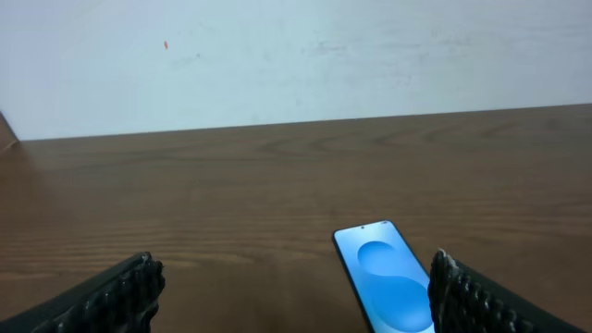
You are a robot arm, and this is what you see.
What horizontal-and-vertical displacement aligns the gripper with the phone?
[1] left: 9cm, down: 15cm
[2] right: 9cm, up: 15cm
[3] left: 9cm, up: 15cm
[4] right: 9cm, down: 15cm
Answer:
4
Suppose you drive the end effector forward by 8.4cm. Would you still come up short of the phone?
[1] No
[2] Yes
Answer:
2
